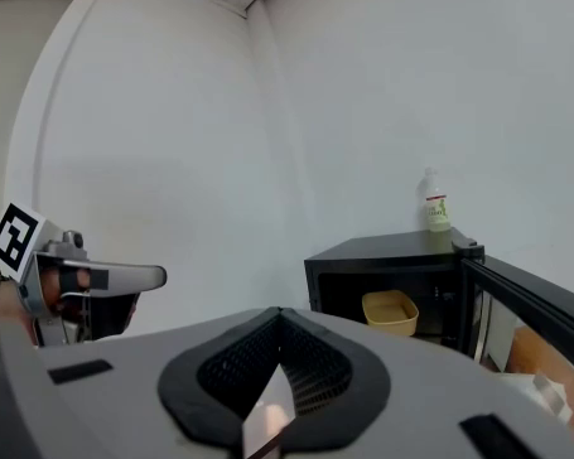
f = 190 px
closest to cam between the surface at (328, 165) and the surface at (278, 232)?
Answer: the surface at (328, 165)
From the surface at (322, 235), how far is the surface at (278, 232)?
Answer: ~212 mm
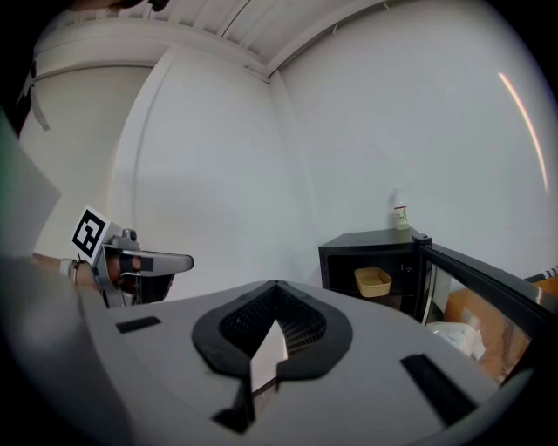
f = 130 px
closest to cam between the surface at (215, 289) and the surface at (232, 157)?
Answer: the surface at (215, 289)
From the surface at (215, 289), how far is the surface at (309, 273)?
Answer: ~627 mm
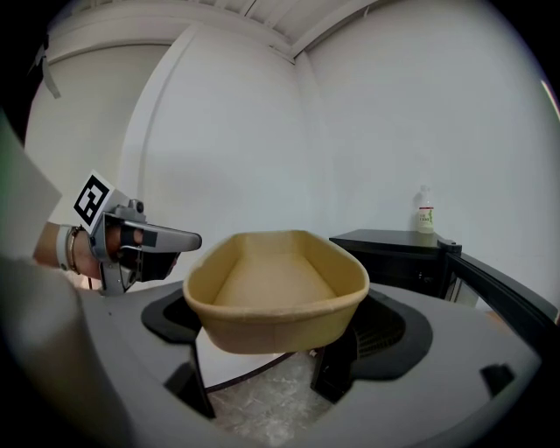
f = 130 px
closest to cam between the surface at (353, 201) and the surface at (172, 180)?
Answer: the surface at (172, 180)
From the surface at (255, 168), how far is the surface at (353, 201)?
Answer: ~577 mm
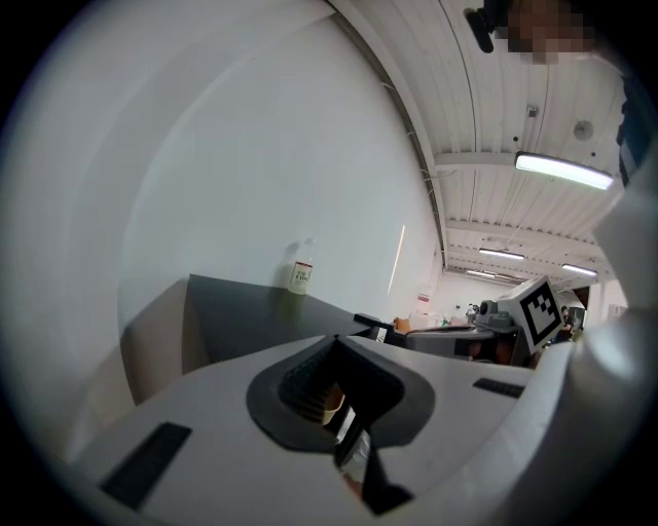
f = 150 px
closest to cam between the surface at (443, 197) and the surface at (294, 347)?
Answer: the surface at (294, 347)
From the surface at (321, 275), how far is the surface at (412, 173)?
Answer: ~1570 mm
